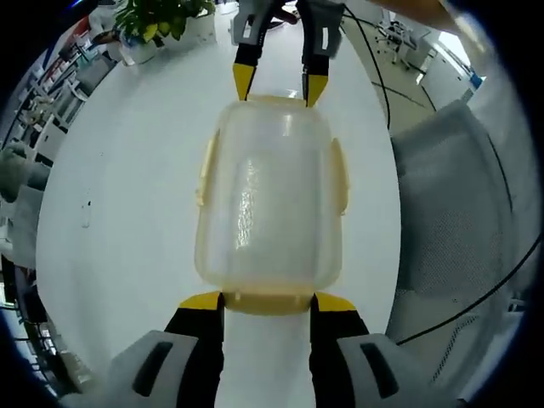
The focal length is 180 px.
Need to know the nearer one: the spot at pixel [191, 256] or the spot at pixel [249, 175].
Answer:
The spot at pixel [249, 175]
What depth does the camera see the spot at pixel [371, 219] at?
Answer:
21.9 cm
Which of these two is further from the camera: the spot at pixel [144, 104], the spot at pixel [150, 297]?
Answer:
The spot at pixel [144, 104]
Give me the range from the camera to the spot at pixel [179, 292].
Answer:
20.5 cm
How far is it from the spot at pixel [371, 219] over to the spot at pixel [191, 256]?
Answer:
24.8 cm
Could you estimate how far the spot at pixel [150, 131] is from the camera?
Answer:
27.7 cm
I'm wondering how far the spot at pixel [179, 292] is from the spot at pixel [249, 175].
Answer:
18.1 cm
